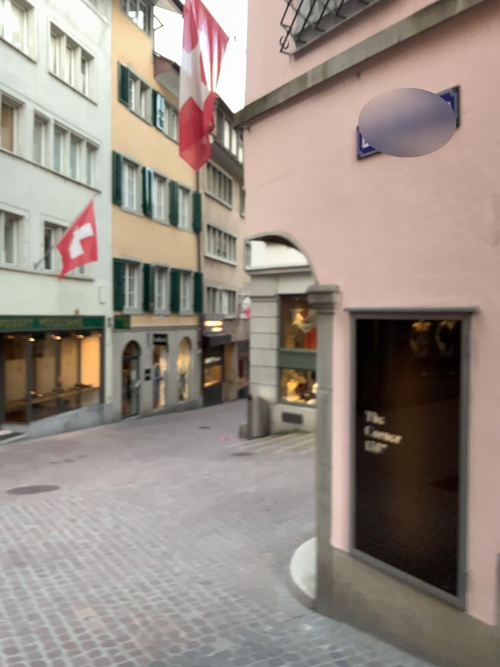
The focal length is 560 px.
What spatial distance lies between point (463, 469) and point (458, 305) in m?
0.85

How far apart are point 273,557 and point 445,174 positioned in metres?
3.40

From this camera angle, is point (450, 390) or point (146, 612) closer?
point (450, 390)

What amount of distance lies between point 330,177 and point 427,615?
2720 mm

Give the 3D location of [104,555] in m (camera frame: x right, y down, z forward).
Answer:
(-1.25, 1.90, 4.78)

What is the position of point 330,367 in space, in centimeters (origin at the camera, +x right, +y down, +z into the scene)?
(53, 24, 376)

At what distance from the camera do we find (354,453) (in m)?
3.67

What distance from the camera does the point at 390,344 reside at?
335cm

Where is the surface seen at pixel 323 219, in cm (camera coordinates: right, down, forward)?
(49, -77, 384)

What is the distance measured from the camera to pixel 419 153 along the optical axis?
3.14 meters

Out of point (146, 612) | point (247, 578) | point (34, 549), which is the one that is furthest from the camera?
point (34, 549)

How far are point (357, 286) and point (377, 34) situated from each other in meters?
1.48

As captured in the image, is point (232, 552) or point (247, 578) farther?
point (232, 552)

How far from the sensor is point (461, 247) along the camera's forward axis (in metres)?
2.92

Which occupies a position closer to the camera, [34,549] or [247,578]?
[247,578]

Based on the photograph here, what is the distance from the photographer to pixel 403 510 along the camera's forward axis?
10.7 feet

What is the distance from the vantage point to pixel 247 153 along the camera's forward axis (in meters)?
4.68

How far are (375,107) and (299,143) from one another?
2.40 ft

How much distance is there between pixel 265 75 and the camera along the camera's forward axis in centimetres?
440

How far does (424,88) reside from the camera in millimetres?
3111

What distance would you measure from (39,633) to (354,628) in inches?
78.5

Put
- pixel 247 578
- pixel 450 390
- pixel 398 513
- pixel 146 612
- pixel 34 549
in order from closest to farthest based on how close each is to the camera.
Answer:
1. pixel 450 390
2. pixel 398 513
3. pixel 146 612
4. pixel 247 578
5. pixel 34 549

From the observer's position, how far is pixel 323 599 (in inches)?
153
